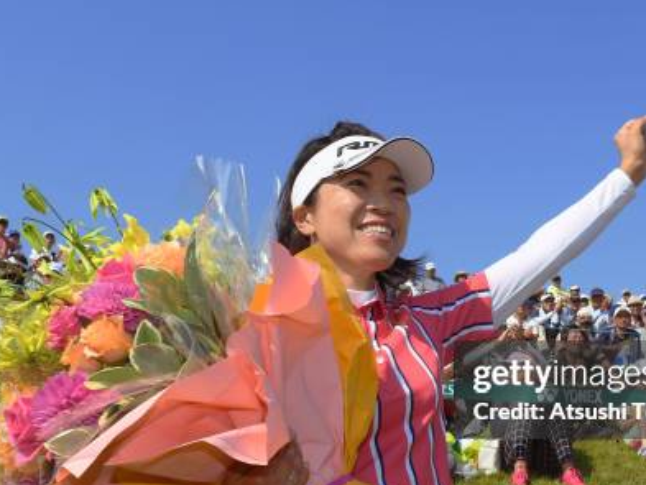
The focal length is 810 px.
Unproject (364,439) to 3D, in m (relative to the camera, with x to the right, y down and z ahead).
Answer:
(0.10, 0.48, 1.96)

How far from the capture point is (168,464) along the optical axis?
1561 millimetres

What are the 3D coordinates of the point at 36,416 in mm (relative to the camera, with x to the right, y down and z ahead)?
(-593, 363, 1698)

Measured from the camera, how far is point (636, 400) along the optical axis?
31.6ft

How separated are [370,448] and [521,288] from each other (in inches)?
29.4

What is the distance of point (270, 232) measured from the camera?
1.79 metres

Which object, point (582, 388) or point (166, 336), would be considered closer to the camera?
point (166, 336)

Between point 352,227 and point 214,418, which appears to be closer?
point 214,418

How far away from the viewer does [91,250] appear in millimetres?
2080

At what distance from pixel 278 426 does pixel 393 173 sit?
3.38ft

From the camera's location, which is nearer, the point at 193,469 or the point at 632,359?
the point at 193,469

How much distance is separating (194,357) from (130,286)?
258 mm

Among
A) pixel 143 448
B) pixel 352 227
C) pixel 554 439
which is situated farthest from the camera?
pixel 554 439

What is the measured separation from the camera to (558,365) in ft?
32.3

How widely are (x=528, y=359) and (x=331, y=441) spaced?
28.0ft

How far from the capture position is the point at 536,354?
9.86m

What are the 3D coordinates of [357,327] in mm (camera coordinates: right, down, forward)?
(77, 191, 1796)

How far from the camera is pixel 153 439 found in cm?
152

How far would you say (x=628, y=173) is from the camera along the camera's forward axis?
2483 mm

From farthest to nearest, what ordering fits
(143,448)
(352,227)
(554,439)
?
(554,439) → (352,227) → (143,448)

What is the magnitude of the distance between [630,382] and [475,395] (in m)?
1.89

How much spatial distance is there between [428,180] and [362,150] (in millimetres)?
247

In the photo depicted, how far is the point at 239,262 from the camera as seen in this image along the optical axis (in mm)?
1776
